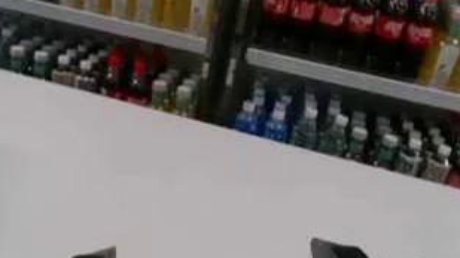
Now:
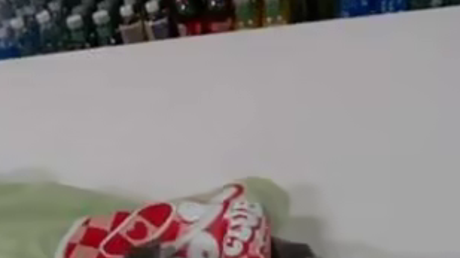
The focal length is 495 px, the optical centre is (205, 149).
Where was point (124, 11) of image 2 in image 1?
[62, 59]
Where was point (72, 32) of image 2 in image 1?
[11, 58]
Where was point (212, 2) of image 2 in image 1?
[134, 80]
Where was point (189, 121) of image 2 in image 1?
[6, 131]
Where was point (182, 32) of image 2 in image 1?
[102, 94]
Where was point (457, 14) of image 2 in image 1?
[224, 135]
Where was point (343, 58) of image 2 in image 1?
[133, 133]
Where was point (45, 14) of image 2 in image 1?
out of view
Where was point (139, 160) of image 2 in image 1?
out of view
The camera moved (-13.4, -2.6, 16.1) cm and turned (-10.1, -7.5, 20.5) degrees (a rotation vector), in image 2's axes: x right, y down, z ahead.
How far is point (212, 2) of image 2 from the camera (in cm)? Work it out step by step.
Same point in image 1: (134, 80)
Lens distortion: small
With the camera's turn undone = (134, 80) rotated by (10.1, 7.5, -20.5) degrees = (161, 10)
Disparity in x = 161 - 212 = -51 px
Pixels from centre = 161 - 205 = -44 px
Depth = (focal length · move right - pixels from centre · move ahead) / disparity = (495 · (-13.4) - (-44) · 16.1) / (-51) = (-6633 - (-708.4)) / (-51) = -5924.6 / (-51) = 116.2 cm
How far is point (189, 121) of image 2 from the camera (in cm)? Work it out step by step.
Same point in image 1: (6, 131)
Lens distortion: small
With the camera's turn undone = (6, 131) rotated by (10.1, 7.5, -20.5) degrees = (66, 105)
Disparity in x = 66 - 189 = -123 px
Pixels from centre = 66 - 205 = -139 px
Depth = (focal length · move right - pixels from centre · move ahead) / disparity = (495 · (-13.4) - (-139) · 16.1) / (-123) = (-6633 - (-2237.9)) / (-123) = -4395.1 / (-123) = 35.7 cm
